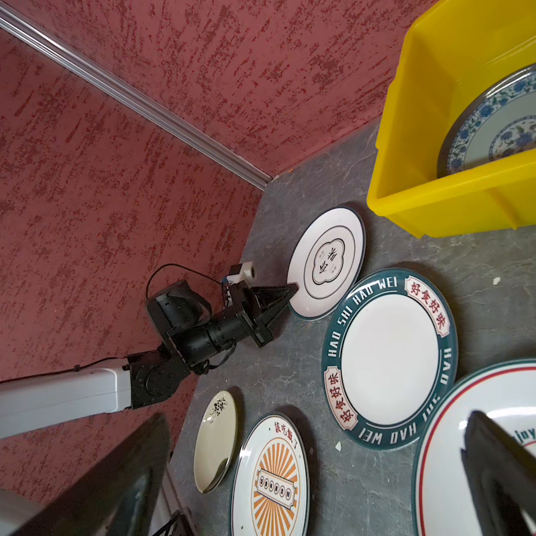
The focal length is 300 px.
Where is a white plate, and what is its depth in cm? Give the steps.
Pixel: (327, 257)
Edge pixels: (303, 318), (348, 208)
Span in pixels = sqrt((348 - 303)^2 + (318 - 208)^2) = 119 px
Actual span: about 18.1 cm
Distance from the camera = focal length * actual span / span in pixels = 300 * 18.1 / 119 = 45.6 cm
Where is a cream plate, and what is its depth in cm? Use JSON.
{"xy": [217, 432], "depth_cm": 57.6}
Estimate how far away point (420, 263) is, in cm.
35.2
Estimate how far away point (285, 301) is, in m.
0.505
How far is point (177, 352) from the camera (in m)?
0.443
